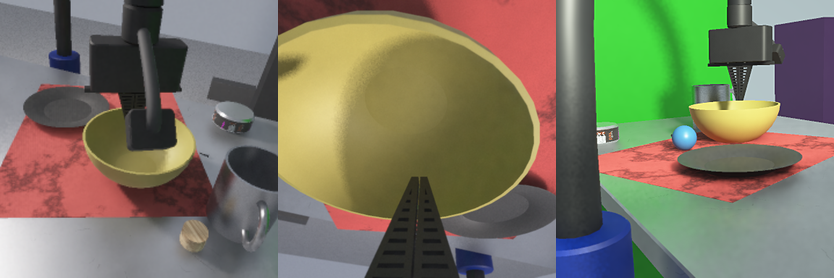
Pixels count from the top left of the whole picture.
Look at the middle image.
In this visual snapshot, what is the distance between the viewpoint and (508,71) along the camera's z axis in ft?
0.277

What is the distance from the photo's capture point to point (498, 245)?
42.3 cm

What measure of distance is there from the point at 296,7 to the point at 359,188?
143 millimetres

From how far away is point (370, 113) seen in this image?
0.616 feet

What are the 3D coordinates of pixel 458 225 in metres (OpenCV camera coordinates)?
(0.065, 0.137, 0.332)

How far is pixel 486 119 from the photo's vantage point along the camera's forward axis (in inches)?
6.26

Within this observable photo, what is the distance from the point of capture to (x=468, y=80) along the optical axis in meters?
0.146

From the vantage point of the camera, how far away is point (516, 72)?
0.153 m

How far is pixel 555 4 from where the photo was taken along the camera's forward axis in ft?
0.396

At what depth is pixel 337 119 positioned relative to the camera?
0.590ft

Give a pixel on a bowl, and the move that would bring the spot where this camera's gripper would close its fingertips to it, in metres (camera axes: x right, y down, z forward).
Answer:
[389, 113], offset (-0.026, -0.048, 0.055)

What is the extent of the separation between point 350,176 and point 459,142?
10.4cm

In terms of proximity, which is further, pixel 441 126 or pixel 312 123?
pixel 441 126

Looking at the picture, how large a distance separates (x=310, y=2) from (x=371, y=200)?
0.156 meters

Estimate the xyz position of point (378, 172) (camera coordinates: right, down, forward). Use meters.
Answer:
(-0.037, 0.032, 0.208)

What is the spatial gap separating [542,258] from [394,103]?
0.526 metres

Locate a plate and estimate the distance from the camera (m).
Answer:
(508, 215), 0.313 m
